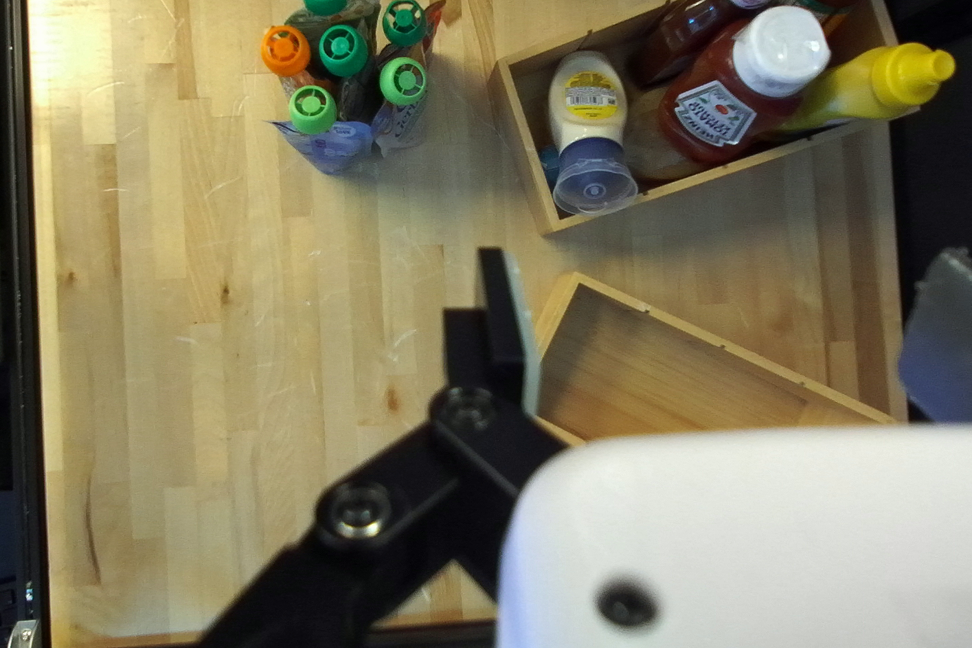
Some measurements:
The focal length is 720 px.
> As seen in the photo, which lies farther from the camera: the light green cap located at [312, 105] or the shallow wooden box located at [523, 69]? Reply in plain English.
Probably the shallow wooden box.
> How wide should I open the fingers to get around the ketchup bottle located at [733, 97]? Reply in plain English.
2.8 inches, roughly.
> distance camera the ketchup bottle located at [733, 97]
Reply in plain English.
The camera is 19.5 inches from the ketchup bottle located at [733, 97].
